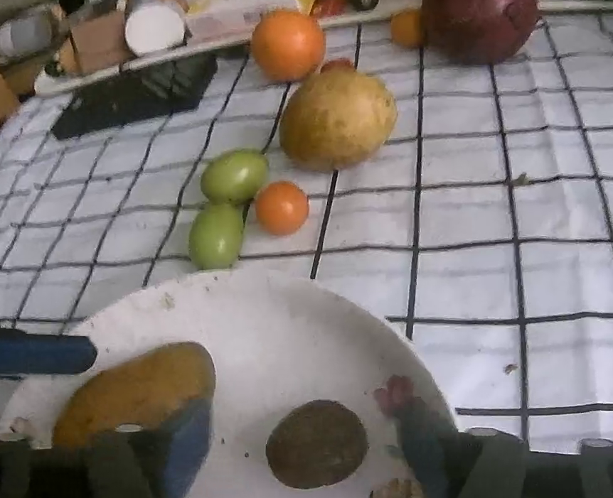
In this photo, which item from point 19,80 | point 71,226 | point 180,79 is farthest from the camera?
point 19,80

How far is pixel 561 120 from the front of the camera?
270 millimetres

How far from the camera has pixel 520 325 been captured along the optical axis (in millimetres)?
203

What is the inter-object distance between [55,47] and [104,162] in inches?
26.74

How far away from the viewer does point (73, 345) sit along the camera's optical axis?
0.206 m

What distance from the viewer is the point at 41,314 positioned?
290 millimetres

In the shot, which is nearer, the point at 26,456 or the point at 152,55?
the point at 26,456

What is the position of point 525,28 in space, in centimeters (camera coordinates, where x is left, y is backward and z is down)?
(-13.6, -29.2, -13.9)

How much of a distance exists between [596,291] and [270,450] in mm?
147

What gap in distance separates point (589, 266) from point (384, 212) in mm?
104

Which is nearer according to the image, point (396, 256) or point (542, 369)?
point (542, 369)

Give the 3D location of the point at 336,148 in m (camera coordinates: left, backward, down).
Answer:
(-0.015, -0.265, -0.051)

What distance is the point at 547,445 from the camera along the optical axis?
167mm

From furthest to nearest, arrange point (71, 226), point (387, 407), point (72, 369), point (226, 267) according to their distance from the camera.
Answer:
point (71, 226)
point (226, 267)
point (72, 369)
point (387, 407)

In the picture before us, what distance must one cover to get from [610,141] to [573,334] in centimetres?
12.3

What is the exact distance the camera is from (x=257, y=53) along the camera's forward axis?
1.159 feet

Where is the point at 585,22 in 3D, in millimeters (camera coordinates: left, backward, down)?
(-204, -328, -170)

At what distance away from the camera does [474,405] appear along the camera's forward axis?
18.8 cm

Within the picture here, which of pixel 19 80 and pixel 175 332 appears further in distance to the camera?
pixel 19 80

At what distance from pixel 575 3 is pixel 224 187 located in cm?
28.5

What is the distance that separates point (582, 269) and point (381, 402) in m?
0.107

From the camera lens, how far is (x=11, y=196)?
15.45 inches

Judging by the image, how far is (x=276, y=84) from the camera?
1.225 ft
